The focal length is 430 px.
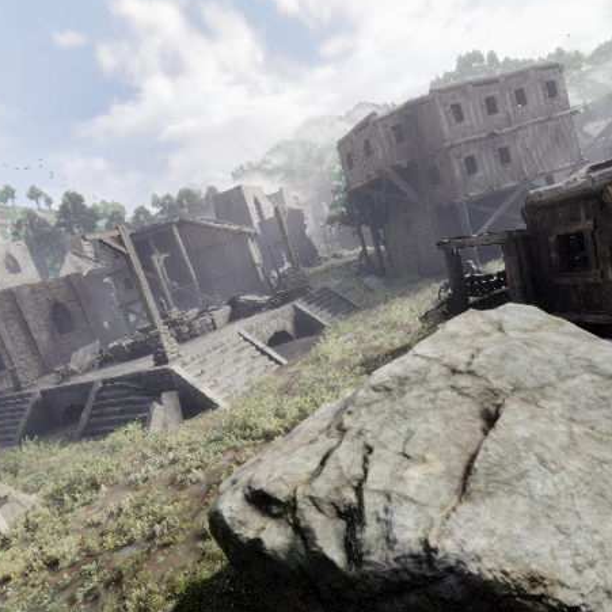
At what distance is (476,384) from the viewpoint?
16.5ft

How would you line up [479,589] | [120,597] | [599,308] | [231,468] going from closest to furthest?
[479,589] → [120,597] → [231,468] → [599,308]

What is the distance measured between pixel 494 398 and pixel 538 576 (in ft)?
6.67

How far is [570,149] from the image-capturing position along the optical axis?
2601 cm

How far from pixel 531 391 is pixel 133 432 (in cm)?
1135

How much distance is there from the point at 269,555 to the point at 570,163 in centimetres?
2922

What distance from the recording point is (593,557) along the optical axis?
3279mm

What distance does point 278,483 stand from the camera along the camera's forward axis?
4.03 meters

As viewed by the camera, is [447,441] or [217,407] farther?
[217,407]

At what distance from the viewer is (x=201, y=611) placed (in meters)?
5.20

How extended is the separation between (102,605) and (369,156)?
79.1ft

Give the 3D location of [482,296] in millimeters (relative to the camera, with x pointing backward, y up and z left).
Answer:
(-14150, 269, -5747)

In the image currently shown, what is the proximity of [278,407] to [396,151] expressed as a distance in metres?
18.0

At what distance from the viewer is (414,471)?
3.96m

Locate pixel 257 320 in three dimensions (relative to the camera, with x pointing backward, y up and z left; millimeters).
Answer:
(-18073, -673, 2033)

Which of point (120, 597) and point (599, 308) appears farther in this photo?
point (599, 308)

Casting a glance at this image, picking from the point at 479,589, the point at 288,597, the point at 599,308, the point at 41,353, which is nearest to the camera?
the point at 479,589

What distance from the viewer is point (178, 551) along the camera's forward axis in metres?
6.64

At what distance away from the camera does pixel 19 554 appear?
25.3 feet

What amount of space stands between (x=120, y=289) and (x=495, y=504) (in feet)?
129

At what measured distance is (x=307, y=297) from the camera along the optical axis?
71.6 ft

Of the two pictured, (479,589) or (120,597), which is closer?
(479,589)

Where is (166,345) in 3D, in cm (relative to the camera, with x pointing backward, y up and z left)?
(-1473, -138, 475)
